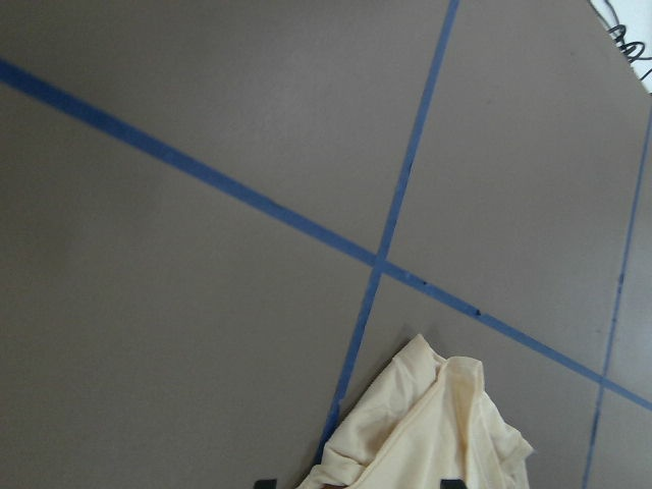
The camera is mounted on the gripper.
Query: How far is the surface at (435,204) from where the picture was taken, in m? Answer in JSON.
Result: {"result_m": 0.380}
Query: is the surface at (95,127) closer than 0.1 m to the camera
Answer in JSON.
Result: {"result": false}
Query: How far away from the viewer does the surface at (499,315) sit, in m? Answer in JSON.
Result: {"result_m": 0.432}
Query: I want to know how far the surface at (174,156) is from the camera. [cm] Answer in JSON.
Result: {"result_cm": 25.9}
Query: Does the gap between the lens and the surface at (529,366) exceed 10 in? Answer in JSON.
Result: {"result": true}
